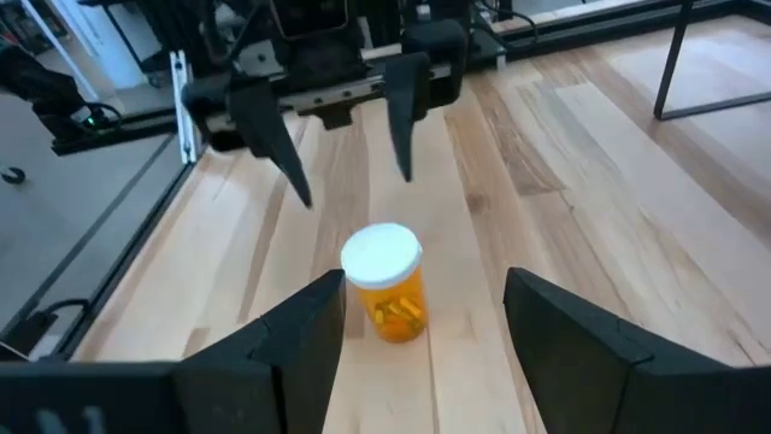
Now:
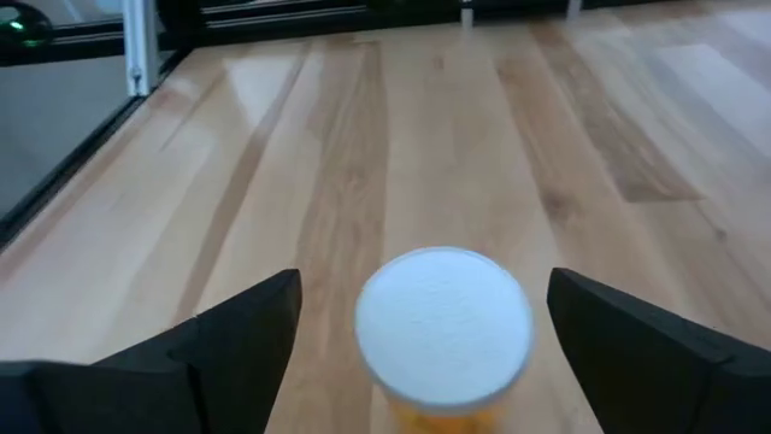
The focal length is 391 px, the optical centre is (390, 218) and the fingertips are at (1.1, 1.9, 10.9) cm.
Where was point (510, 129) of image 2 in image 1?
[450, 157]
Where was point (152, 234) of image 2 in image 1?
[218, 257]
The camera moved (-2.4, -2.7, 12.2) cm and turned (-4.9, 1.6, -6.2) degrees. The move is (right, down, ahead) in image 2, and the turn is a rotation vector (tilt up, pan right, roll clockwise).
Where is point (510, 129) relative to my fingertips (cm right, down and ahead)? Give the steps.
Match in image 1: (450, 157)
Lens distortion: small
Without the rotation = (450, 157) rotated by (4.9, -1.6, 6.2) degrees = (448, 129)
Disparity in x = 448 - 510 = -62 px
Pixels from centre = 448 - 390 = 58 px
Depth = (focal length * move right - pixels from centre * move ahead) / disparity = (391 * (-2.4) - 58 * 12.2) / (-62) = (-938.4 - 707.6) / (-62) = -1646 / (-62) = 26.5 cm
Right of the camera = (x - centre x) * depth / focal length = (510 - 390) * 26.5 / 391 = 8.1 cm
Down from the camera = (y - centre y) * depth / focal length = (129 - 218) * 26.5 / 391 = -6.0 cm
From the fingertips = (right, down, depth) - fingertips = (8.1, -6.0, 26.5) - (1.1, 1.9, 10.9) = (7.0, -7.9, 15.6) cm
Would the fingertips close on that exact spot? no
